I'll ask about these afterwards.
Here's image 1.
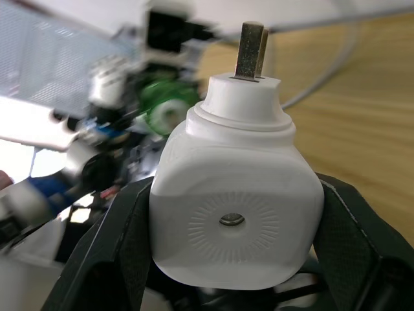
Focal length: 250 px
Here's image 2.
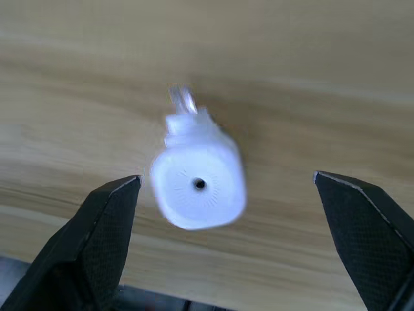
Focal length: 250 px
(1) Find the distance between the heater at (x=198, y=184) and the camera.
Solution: 5.3 in
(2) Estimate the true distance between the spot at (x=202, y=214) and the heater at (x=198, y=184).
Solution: 0.7 in
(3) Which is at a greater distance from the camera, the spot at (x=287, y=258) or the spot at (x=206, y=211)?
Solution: The spot at (x=287, y=258)
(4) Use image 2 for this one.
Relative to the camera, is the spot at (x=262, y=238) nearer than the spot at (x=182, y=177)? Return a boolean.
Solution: False
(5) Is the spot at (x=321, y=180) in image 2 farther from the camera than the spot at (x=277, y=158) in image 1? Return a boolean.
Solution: True
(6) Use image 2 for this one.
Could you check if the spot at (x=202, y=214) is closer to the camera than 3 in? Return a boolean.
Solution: False
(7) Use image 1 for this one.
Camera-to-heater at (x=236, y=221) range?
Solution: 3.4 in
